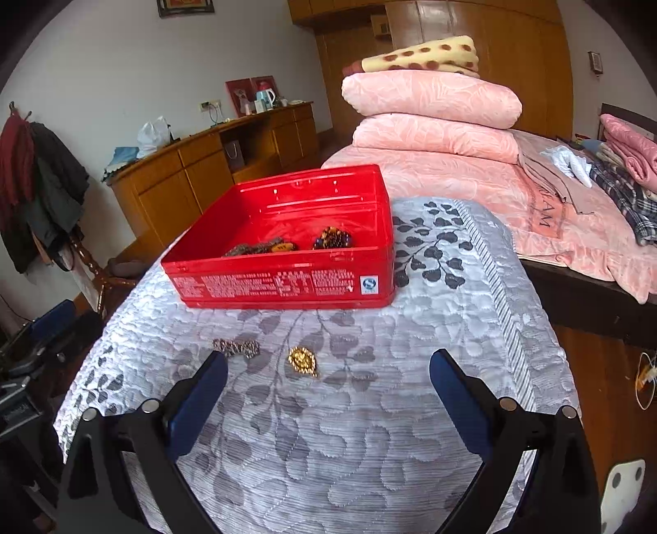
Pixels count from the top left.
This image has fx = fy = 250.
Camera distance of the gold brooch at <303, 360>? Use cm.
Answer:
19.7 cm.
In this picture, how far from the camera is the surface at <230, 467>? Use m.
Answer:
0.135 m.
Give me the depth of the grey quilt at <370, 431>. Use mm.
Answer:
147 mm.
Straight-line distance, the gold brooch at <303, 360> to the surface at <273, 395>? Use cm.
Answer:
3.8 cm.
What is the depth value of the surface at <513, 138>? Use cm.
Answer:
60.1 cm.
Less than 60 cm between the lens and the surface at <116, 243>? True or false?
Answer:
False.
